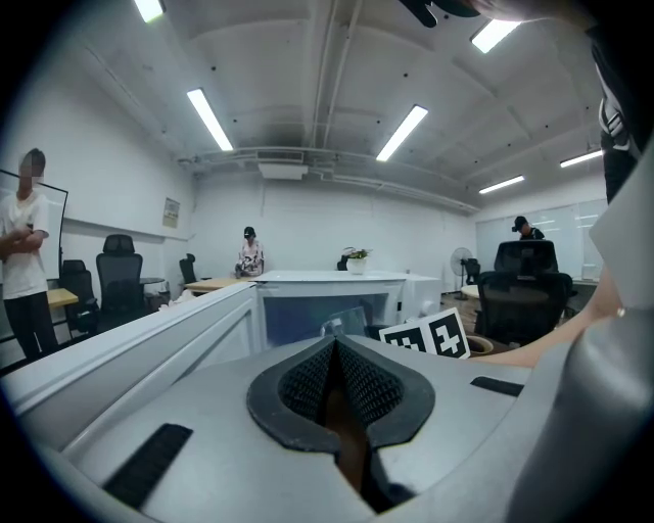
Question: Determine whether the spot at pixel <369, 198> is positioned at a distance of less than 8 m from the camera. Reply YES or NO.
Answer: YES

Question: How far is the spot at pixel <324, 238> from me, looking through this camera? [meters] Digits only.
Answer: 3.45

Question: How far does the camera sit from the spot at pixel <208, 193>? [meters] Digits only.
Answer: 2.94

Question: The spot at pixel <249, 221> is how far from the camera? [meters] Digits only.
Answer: 3.15

